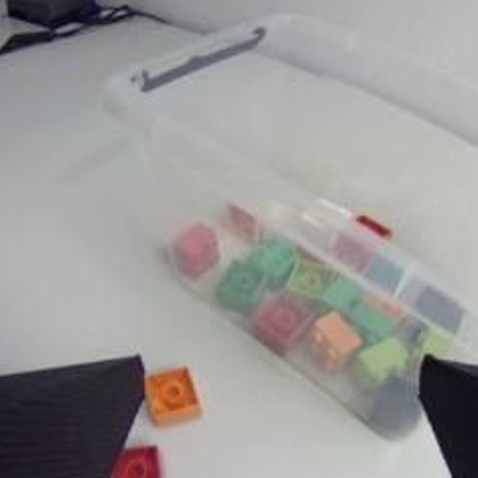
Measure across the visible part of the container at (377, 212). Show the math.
Physical size ≈ 22.8 cm
Edge pixels: (251, 332), (442, 76)
Apparent size = √((442 - 251)² + (332 - 76)²) = 319 px
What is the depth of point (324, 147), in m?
0.386
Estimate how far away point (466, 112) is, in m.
0.294
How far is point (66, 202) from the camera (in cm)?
43.2
